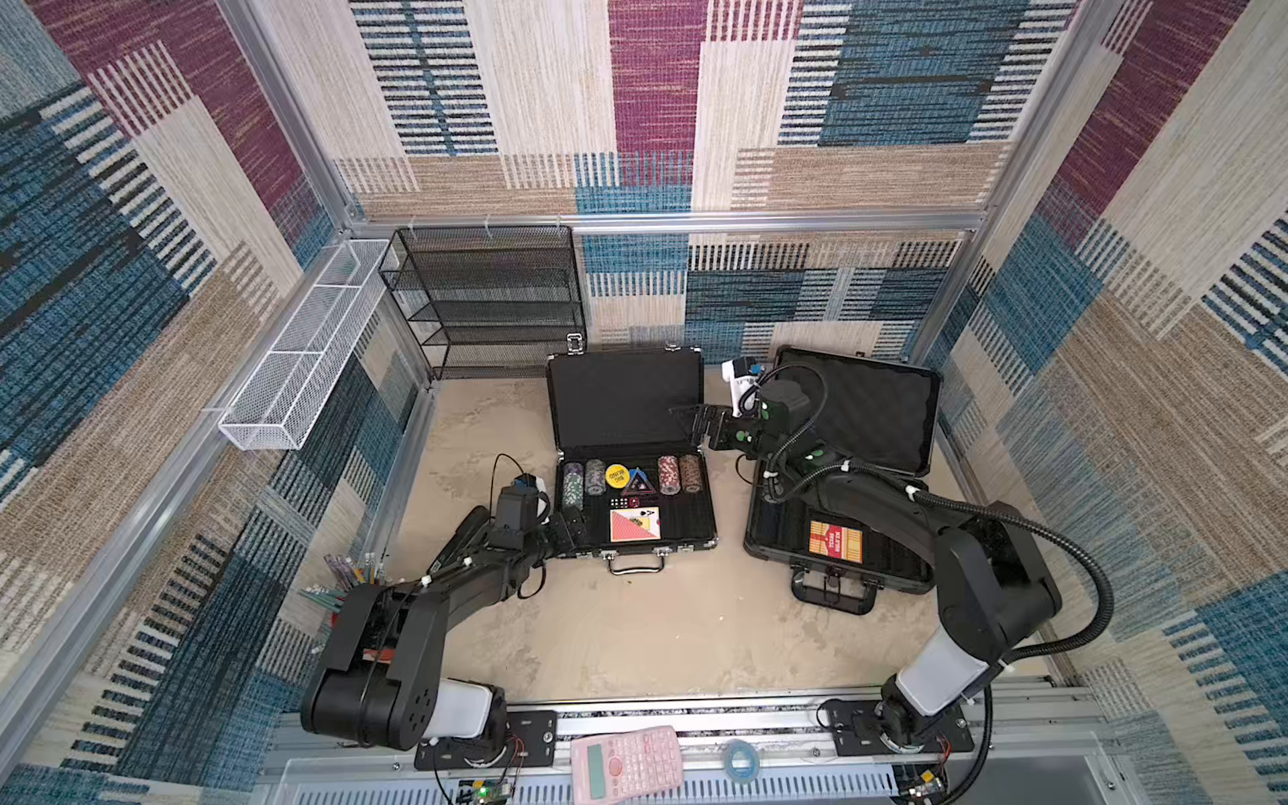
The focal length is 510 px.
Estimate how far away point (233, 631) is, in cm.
69.2
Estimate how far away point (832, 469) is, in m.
0.64
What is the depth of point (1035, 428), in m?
0.88
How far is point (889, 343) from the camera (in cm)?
123.1
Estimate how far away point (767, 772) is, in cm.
72.3
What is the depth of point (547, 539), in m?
0.81
